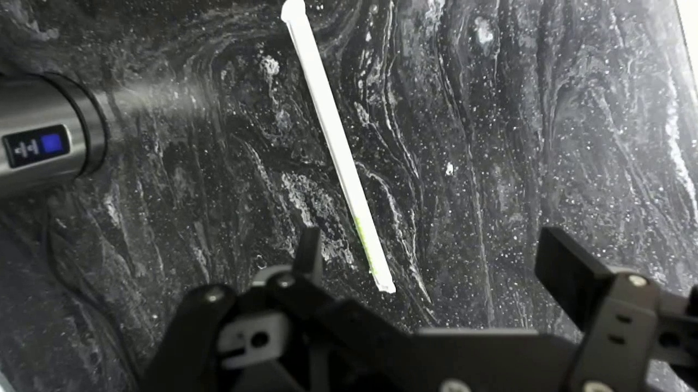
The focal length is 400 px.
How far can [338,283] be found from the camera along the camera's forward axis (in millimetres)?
367

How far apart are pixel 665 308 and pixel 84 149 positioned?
1.409 feet

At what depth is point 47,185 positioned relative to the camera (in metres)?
0.37

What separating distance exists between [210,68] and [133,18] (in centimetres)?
7.8

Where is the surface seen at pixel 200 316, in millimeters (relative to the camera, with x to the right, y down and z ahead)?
(-38, 29, 99)

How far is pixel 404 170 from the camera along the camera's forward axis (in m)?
0.31

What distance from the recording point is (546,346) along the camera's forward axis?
0.09 metres

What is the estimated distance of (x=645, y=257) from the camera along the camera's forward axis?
0.944 feet

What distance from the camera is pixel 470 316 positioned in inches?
13.43

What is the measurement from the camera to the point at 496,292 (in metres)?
0.33

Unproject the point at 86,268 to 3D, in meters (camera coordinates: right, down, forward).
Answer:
(-0.301, 0.081, 0.453)

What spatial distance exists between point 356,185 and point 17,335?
1.751 feet

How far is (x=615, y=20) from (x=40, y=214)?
559 millimetres

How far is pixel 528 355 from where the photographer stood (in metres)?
0.09

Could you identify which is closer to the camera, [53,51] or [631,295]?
[631,295]

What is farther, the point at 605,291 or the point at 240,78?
the point at 240,78

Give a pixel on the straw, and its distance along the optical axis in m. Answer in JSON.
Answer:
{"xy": [339, 146], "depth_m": 0.314}

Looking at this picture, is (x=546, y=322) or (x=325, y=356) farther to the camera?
(x=546, y=322)
